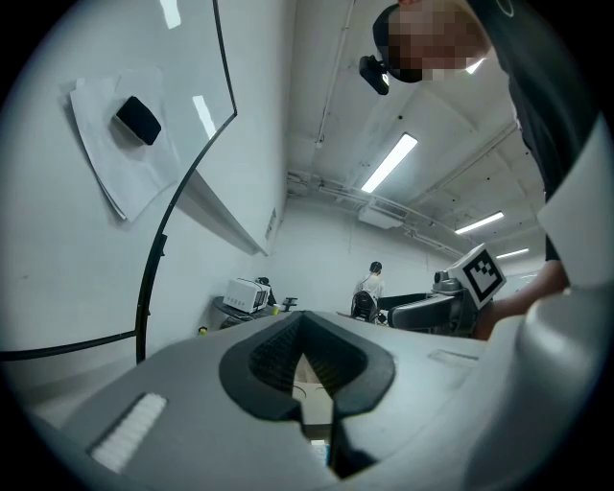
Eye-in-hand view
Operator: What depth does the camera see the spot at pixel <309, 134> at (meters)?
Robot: 1.84 metres
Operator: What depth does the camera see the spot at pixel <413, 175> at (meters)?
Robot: 2.29 metres
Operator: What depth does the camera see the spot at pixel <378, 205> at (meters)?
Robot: 2.87 metres
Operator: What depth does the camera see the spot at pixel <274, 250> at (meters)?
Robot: 3.15 metres
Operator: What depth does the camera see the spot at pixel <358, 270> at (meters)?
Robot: 3.27 metres
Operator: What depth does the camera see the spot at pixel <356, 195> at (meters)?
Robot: 3.04 metres
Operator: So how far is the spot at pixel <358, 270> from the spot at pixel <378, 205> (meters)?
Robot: 1.55 metres
